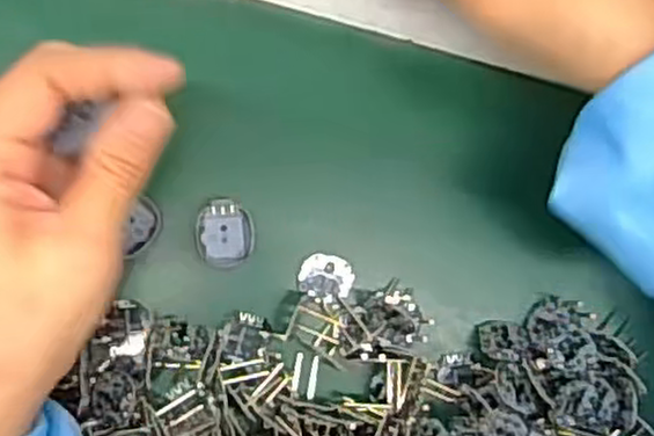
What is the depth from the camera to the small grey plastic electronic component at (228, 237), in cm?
37.0
